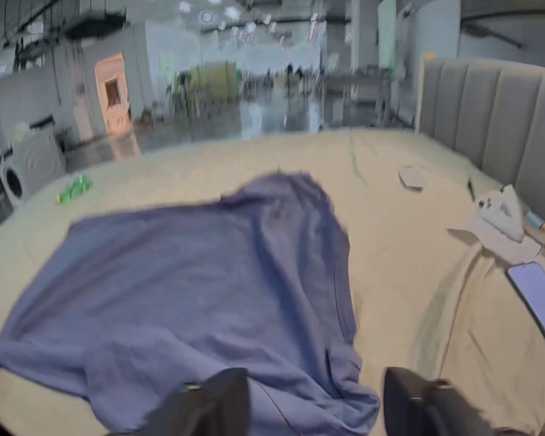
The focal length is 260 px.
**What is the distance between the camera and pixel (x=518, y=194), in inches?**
Around 17.9 in.

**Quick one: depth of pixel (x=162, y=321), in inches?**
Around 11.8 in.

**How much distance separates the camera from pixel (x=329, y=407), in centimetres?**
Around 17.8 cm.

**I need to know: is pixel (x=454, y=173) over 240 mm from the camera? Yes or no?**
Yes.

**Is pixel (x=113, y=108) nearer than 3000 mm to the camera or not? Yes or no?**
No.

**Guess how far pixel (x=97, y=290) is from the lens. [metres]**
Around 0.365 m.

